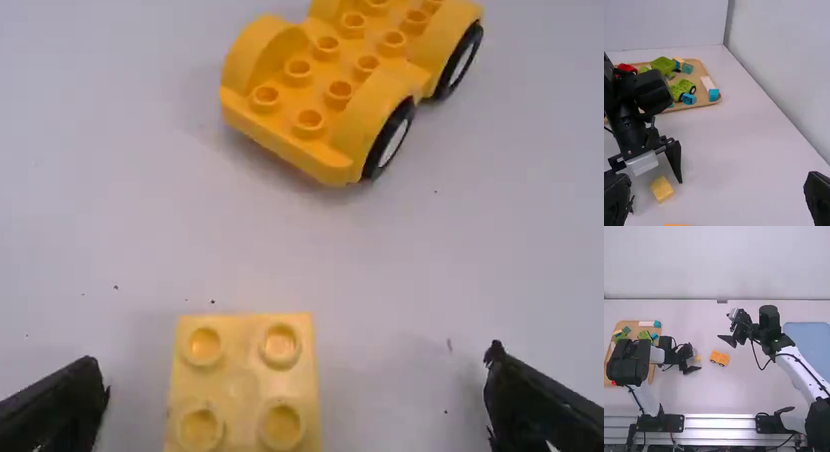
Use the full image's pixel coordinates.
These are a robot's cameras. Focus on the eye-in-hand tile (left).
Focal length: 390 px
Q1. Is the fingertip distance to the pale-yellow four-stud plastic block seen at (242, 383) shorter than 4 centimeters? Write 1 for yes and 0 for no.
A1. 1

